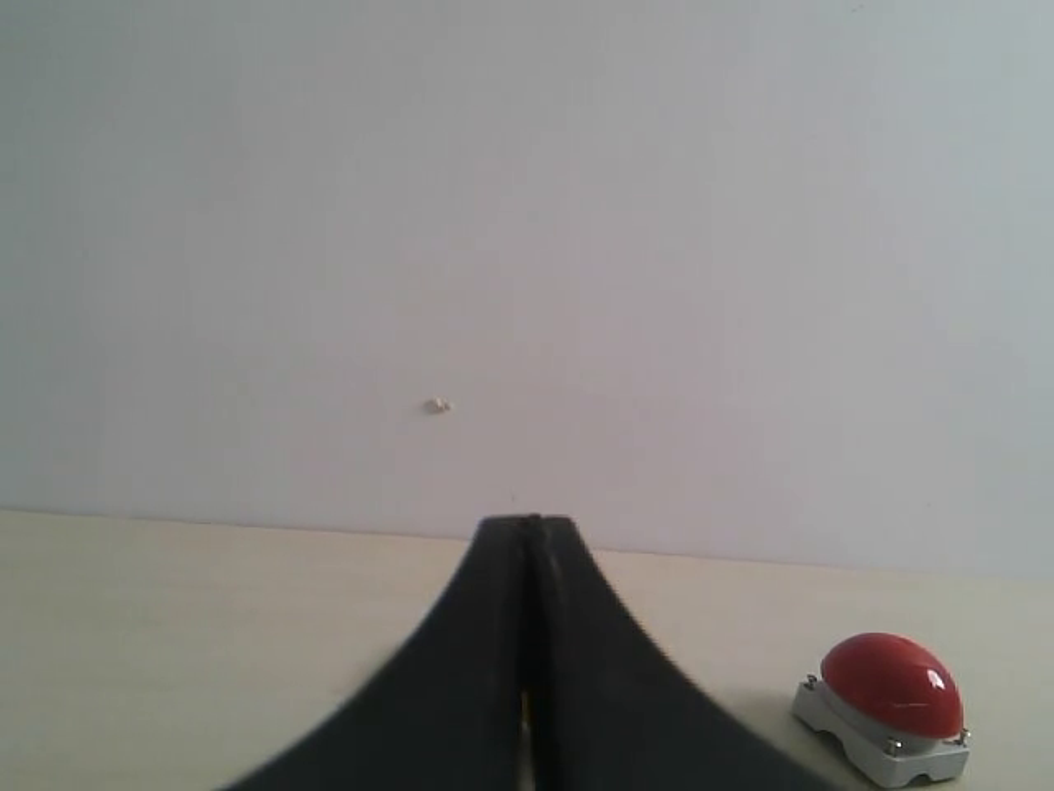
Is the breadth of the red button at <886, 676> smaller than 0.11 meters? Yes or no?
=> yes
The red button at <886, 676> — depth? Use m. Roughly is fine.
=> 0.50 meters
